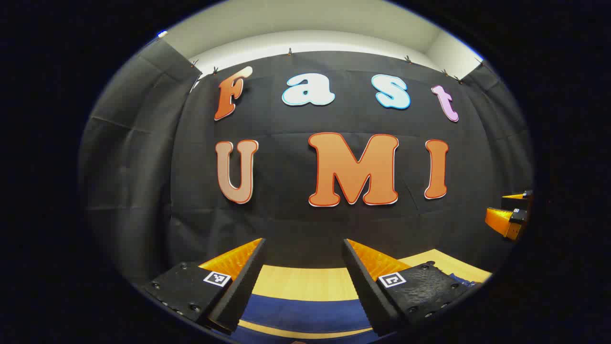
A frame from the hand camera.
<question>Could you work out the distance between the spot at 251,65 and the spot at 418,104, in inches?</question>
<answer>36.1 inches.</answer>
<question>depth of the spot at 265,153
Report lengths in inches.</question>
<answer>25.0 inches.</answer>
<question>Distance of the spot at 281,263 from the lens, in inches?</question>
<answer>26.3 inches.</answer>
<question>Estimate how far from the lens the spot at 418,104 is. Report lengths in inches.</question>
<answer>18.9 inches.</answer>
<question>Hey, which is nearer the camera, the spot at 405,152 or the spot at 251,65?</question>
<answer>The spot at 405,152.</answer>
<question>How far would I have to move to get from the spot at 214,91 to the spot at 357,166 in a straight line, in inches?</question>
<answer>37.1 inches.</answer>
